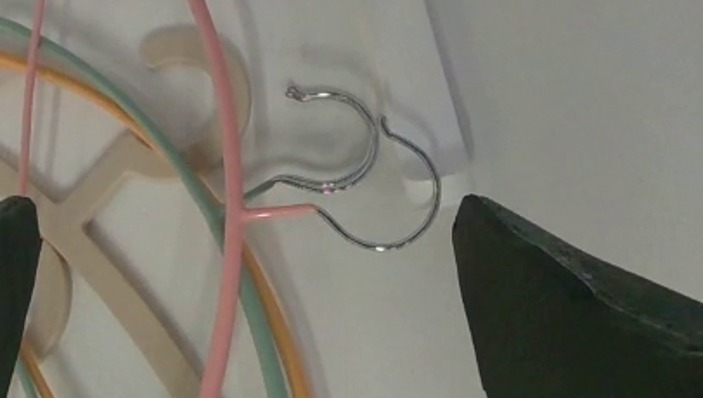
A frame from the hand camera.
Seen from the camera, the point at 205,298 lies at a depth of 14 in.
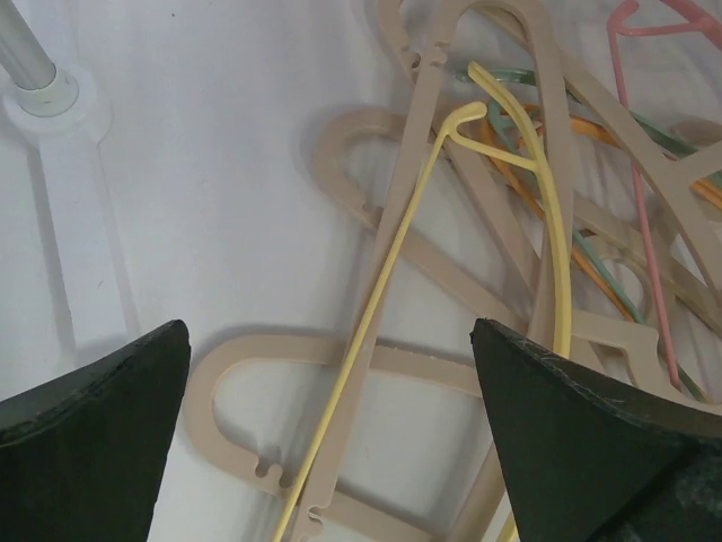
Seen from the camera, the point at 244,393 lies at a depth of 11 in.
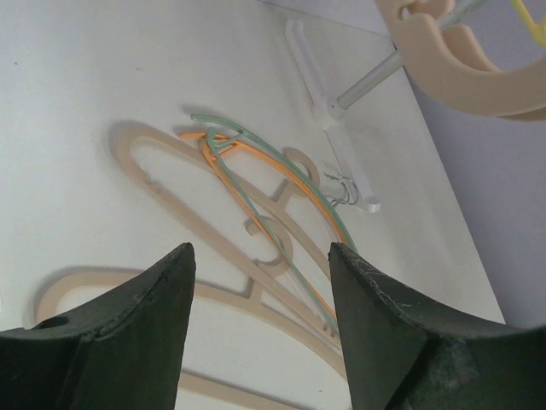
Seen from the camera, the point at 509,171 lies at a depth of 31 in.
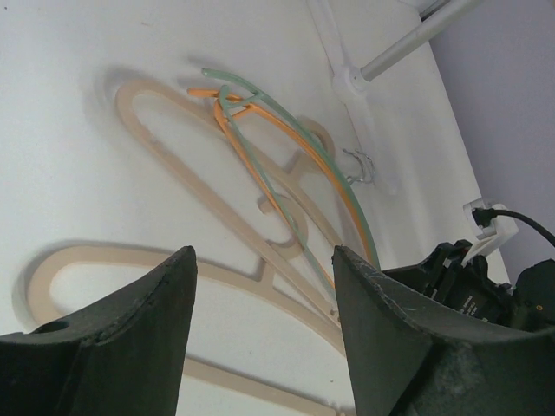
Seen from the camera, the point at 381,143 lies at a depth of 24 in.
